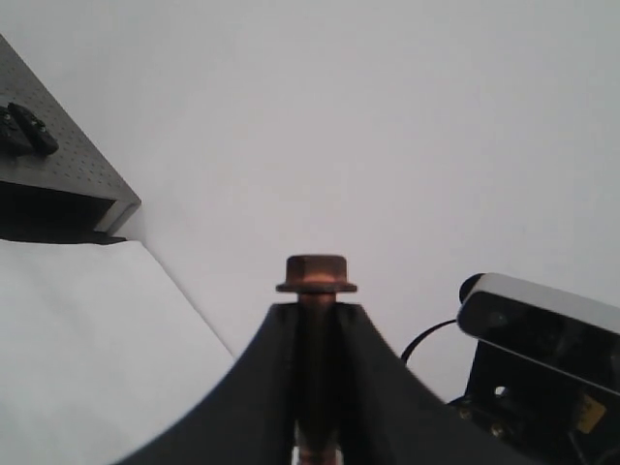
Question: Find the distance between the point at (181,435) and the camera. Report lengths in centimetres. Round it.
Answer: The distance between the lens and the point at (181,435) is 6 centimetres.

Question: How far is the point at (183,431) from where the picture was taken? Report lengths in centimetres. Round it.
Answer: From the look of it, the point at (183,431) is 7 centimetres from the camera.

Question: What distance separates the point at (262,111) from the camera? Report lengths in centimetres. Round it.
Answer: Along the camera's viewing axis, the point at (262,111) is 78 centimetres out.

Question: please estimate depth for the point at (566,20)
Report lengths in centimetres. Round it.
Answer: The estimated depth of the point at (566,20) from the camera is 66 centimetres.

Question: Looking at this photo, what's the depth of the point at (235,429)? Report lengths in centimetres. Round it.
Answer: The point at (235,429) appears at a camera distance of 7 centimetres.

